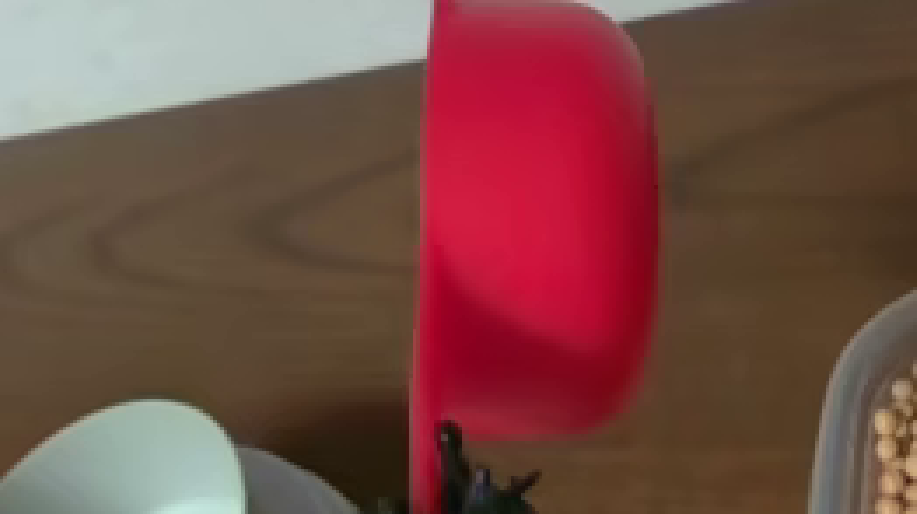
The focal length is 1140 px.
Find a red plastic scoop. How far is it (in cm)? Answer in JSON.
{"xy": [540, 169], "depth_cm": 10.1}
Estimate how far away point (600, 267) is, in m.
0.099
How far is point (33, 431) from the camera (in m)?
0.528
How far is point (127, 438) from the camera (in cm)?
37.4
